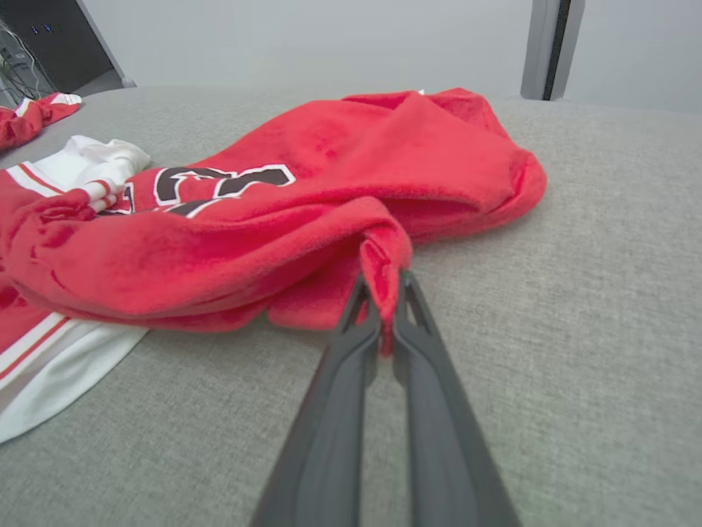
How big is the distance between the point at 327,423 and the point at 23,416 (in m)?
0.16

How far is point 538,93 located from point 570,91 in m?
0.04

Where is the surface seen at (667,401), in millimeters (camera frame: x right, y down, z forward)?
(104, 46, 105)

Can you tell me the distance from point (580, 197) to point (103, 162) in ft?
0.95

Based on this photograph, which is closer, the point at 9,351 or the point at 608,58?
the point at 9,351

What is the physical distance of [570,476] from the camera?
10.0 centimetres

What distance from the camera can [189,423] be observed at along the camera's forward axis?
0.14 m

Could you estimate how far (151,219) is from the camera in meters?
0.13

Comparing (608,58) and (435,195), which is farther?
(608,58)

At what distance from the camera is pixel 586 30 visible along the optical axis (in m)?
0.42

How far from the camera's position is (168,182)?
0.19 metres

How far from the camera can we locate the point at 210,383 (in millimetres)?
147

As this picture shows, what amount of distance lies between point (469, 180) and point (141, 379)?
0.520 ft

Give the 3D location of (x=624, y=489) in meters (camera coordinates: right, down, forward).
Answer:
(0.079, 0.066, 0.094)

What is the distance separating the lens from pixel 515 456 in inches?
4.20

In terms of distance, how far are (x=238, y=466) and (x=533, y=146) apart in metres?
0.23

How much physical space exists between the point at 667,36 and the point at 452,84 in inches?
11.19

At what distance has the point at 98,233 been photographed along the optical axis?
137mm

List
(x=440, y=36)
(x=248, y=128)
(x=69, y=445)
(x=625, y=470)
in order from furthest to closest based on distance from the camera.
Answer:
(x=440, y=36) > (x=248, y=128) > (x=69, y=445) > (x=625, y=470)

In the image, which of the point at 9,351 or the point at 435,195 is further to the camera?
the point at 9,351

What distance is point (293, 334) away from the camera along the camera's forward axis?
0.15 meters

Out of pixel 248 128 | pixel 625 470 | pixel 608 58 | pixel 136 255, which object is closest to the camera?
pixel 625 470

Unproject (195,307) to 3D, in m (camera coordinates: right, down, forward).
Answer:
(-0.052, 0.015, 0.127)
